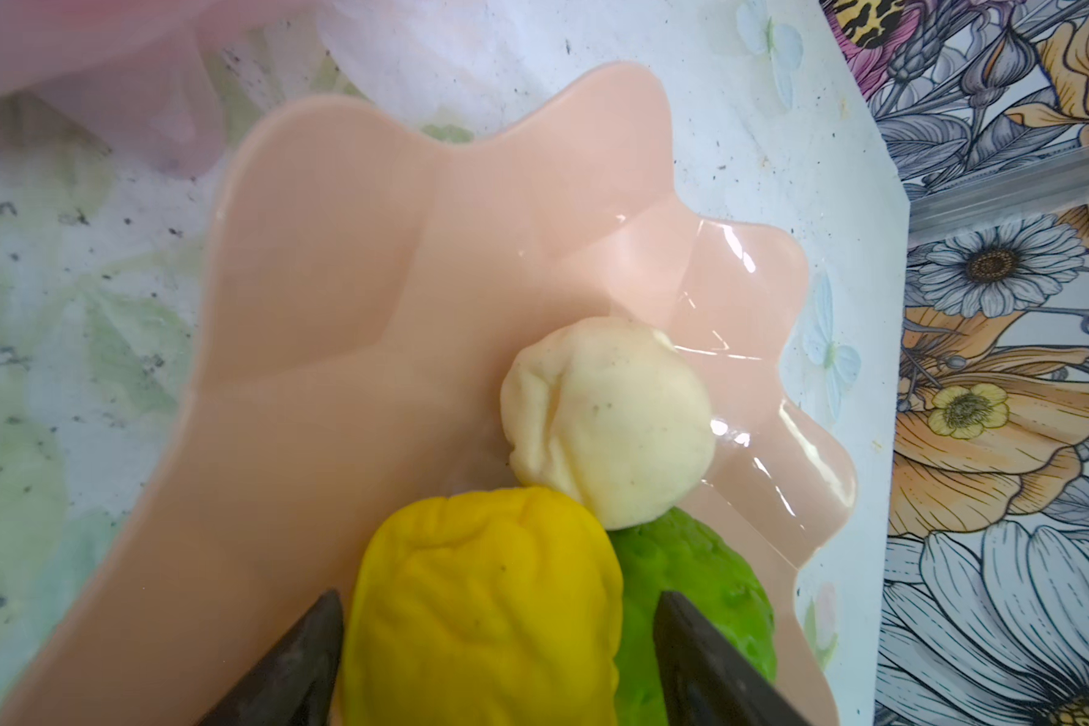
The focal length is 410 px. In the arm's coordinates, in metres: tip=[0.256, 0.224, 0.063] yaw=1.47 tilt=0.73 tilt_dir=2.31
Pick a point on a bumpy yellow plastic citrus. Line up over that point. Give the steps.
Bumpy yellow plastic citrus: pixel (471, 551)
Spot straight below the gripper: (495, 617)
Gap right in the image ≈ -0.010 m
Gap up in the image ≈ 0.017 m
Image right, in the arm's axes = (cos(yaw), sin(yaw)) = (cos(1.47), sin(1.47)) = (0.101, 0.995)
Image up, in the arm's axes = (-sin(yaw), cos(yaw)) = (-0.995, 0.101)
Move = gap right · image right + gap up · image up = -0.010 · (0.101, 0.995) + 0.017 · (-0.995, 0.101) = (-0.018, -0.008) m
Goal = tip + move = (0.256, 0.224) + (-0.018, -0.008) = (0.238, 0.216) m
Distance to move = √((-0.018)² + (-0.008)²) = 0.01970 m
Lined up before moving (within 0.02 m)? 0.01970 < 0.02, so yes
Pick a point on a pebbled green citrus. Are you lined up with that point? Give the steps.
Pebbled green citrus: pixel (700, 583)
Spot straight below the gripper: (495, 617)
Gap right in the image ≈ 0.063 m
Gap up in the image ≈ -0.003 m
Image right, in the arm's axes = (cos(yaw), sin(yaw)) = (cos(1.47), sin(1.47)) = (0.101, 0.995)
Image up, in the arm's axes = (-sin(yaw), cos(yaw)) = (-0.995, 0.101)
Move = gap right · image right + gap up · image up = 0.063 · (0.101, 0.995) + (-0.003) · (-0.995, 0.101) = (0.009, 0.062) m
Goal = tip + move = (0.256, 0.224) + (0.009, 0.062) = (0.265, 0.286) m
Distance to move = √(0.009² + 0.062²) = 0.063 m
Lined up (within 0.02 m)? 0.063 ≥ 0.02, so no
